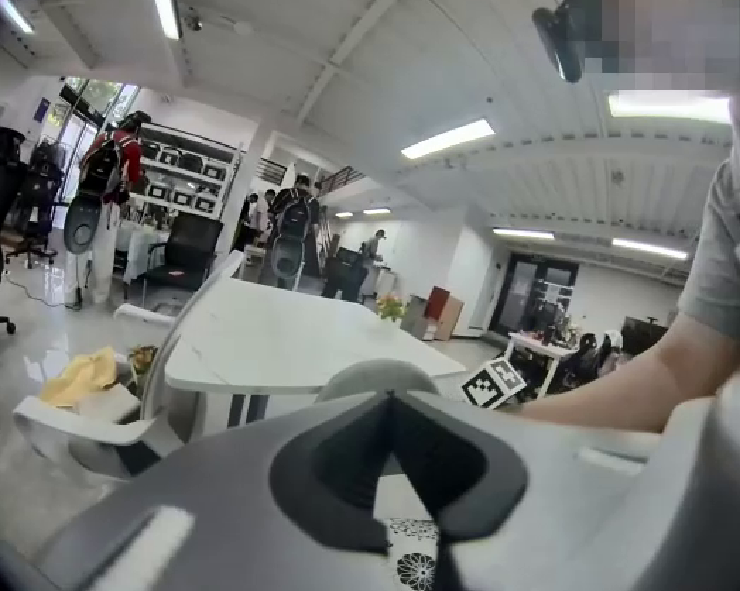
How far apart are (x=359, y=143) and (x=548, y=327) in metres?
3.719

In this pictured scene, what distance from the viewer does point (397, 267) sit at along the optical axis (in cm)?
489.1

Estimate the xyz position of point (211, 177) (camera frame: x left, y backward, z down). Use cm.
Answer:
(200.0, -211.3, -145.7)

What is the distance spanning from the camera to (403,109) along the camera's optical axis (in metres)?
1.975

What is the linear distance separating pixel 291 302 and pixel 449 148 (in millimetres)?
2957

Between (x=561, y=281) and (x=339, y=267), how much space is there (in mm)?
4924

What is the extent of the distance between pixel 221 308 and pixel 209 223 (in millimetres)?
1873

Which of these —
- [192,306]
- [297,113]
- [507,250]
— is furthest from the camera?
[507,250]

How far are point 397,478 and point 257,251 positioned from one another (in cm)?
278.8

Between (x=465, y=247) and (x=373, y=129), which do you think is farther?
(x=465, y=247)

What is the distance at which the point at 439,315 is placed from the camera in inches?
145.73

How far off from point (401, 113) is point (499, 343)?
5151 millimetres

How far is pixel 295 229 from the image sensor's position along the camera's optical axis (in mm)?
2079

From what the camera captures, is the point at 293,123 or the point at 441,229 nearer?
the point at 293,123

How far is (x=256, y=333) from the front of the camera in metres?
0.434

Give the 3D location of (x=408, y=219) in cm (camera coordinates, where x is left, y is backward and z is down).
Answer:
(-92.1, -486.1, -183.4)

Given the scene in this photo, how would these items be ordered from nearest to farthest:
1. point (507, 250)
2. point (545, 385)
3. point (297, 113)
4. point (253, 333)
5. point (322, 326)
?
point (253, 333) → point (322, 326) → point (545, 385) → point (297, 113) → point (507, 250)

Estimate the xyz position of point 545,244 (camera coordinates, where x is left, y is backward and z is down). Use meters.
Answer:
(-3.998, -3.893, -1.152)

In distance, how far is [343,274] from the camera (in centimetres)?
244.7

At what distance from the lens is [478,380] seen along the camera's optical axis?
0.989 feet

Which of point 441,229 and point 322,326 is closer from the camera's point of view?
point 322,326

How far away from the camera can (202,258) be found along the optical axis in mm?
1728

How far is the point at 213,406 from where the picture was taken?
97.5 centimetres
